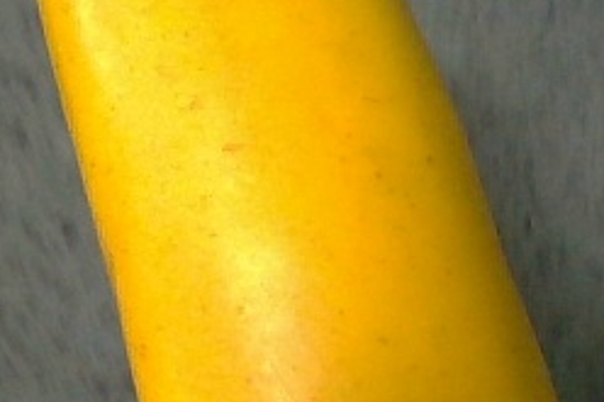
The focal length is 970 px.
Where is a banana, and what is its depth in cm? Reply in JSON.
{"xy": [305, 342], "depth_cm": 7.1}
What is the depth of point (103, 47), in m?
0.081
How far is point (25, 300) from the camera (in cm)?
16.5
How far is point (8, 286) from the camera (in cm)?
16.6
